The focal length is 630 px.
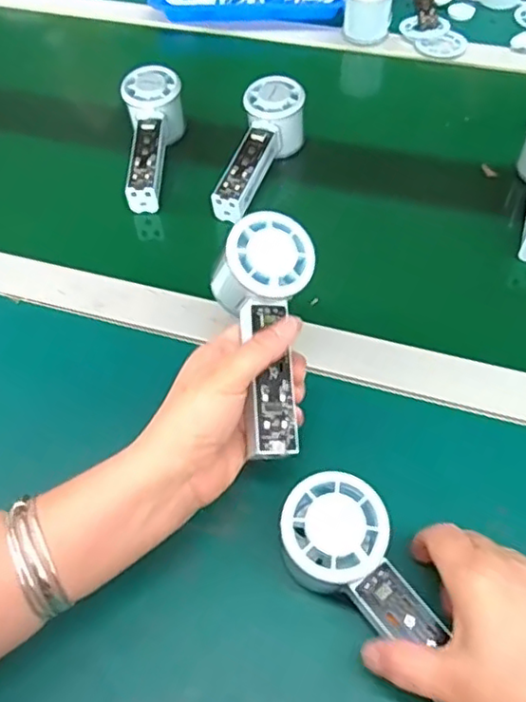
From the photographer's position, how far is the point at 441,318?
59.2 cm

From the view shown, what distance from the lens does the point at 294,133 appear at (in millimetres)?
598

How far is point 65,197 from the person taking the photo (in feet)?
3.044

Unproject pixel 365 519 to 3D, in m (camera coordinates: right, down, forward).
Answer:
(0.056, 0.091, 0.351)

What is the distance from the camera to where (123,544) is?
34.7 cm

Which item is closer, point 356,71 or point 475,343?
point 475,343

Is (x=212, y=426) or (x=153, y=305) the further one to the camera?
(x=153, y=305)

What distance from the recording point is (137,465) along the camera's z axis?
350mm

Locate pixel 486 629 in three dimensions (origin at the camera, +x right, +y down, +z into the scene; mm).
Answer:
(102, 127, 298)

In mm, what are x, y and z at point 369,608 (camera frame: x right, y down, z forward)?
(57, 136, 344)

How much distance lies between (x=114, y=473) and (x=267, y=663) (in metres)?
0.137

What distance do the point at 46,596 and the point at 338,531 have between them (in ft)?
0.514

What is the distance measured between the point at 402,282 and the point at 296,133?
7.02 inches

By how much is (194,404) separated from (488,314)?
1.115 ft

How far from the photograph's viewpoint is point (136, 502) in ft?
1.131

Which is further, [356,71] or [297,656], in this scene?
[356,71]

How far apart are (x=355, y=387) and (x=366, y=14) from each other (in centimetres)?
48.2

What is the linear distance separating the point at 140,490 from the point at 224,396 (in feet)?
0.223

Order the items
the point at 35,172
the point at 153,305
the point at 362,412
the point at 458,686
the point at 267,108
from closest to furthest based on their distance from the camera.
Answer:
the point at 458,686
the point at 362,412
the point at 153,305
the point at 267,108
the point at 35,172

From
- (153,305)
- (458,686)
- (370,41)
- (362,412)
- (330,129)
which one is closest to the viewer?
(458,686)

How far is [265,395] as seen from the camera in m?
0.384

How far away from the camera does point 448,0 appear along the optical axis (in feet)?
2.447

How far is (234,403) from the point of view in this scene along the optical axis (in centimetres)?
36.2
